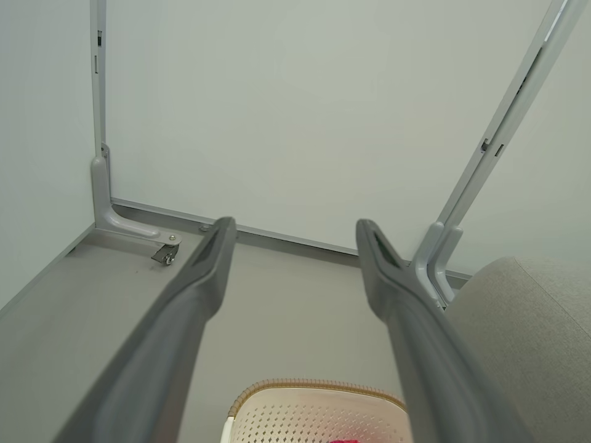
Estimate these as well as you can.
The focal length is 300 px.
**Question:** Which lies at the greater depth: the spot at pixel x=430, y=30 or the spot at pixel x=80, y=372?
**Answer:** The spot at pixel x=430, y=30

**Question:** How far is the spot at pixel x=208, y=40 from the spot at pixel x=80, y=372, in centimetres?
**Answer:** 71.9 centimeters

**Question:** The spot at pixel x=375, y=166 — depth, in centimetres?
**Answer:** 82.0 centimeters

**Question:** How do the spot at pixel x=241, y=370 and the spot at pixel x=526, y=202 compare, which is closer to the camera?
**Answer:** The spot at pixel x=241, y=370

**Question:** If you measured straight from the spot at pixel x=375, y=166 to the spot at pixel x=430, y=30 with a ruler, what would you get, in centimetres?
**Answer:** 33.3 centimeters

